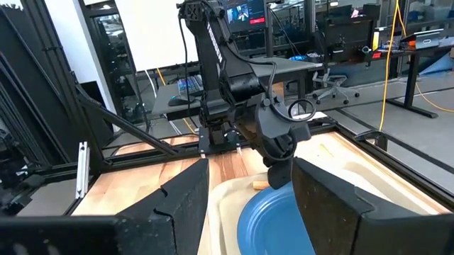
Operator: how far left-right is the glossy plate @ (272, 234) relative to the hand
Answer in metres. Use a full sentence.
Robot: To line the gripper up with the glossy plate @ (272, 234), it needs to move 0.059 m to the right.
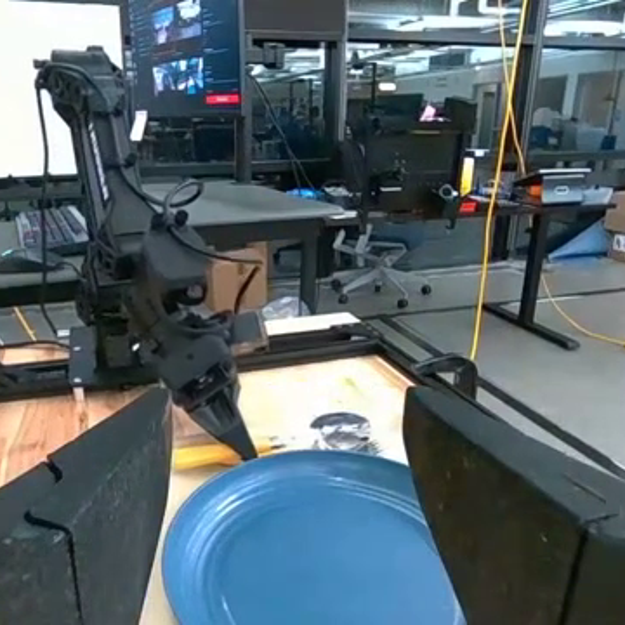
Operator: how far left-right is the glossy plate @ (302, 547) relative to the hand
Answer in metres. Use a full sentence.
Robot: To line the gripper up with the glossy plate @ (302, 547), it needs to move 0.038 m to the right.
